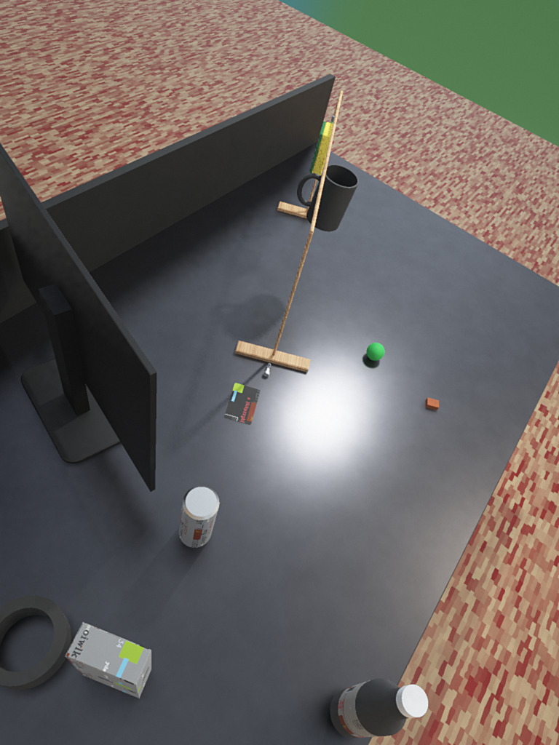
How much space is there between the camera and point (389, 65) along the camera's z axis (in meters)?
4.542

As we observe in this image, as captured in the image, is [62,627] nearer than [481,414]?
Yes

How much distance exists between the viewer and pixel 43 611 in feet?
2.287

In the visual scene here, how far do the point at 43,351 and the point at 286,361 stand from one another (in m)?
0.483

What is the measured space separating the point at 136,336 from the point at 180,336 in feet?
0.292

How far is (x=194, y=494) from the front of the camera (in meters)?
0.744

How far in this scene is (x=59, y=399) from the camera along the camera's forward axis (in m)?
0.926

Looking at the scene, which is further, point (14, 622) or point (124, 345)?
point (14, 622)

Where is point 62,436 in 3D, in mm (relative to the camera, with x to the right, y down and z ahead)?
(-376, 112, 886)

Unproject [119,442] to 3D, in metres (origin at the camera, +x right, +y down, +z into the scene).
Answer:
(-0.284, 0.125, 0.907)

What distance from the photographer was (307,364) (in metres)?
1.089

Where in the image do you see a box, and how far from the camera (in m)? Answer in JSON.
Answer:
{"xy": [110, 659], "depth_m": 0.563}

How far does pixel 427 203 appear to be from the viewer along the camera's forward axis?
333.3cm

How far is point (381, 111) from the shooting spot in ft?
13.039

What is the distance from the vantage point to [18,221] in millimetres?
785

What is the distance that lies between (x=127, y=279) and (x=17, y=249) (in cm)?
27.5

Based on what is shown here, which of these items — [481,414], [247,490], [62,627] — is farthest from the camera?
[481,414]

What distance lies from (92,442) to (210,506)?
0.283 meters

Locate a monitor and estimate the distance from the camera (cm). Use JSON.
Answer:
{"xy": [79, 344], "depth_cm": 77.5}
